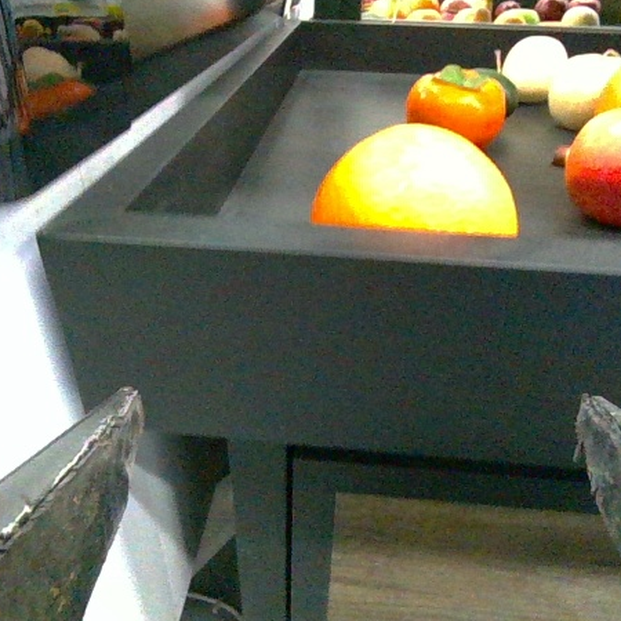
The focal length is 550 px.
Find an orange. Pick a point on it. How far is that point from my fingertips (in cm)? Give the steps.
Where the fingertips would meet: at (357, 410), depth ≈ 10.2 cm
Orange: at (413, 175), depth ≈ 23.2 cm
Forward = object depth - fingertip depth = 23.2 - 10.2 = 13.0 cm
Right of the fingertips ≈ 3.5 cm
Down from the fingertips ≈ -7.1 cm
Total distance = √(forward² + right² + down²) = √(13.0² + 3.5² + (-7.1)²) = 15.2 cm
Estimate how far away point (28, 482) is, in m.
0.073
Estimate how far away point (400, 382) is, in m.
0.209
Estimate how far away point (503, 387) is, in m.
0.206
